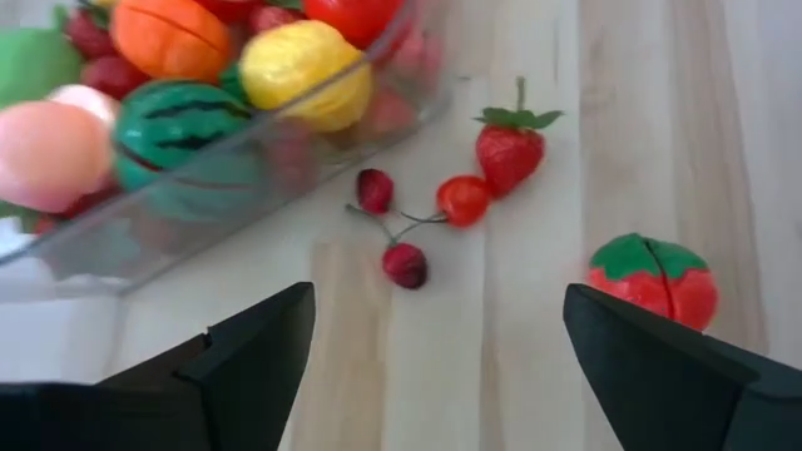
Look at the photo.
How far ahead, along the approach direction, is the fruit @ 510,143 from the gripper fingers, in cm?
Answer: About 8.7 cm
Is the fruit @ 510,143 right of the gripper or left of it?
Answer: Right
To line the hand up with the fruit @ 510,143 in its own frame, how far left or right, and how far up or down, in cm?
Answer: Right: 3.7 cm, up: 3.0 cm
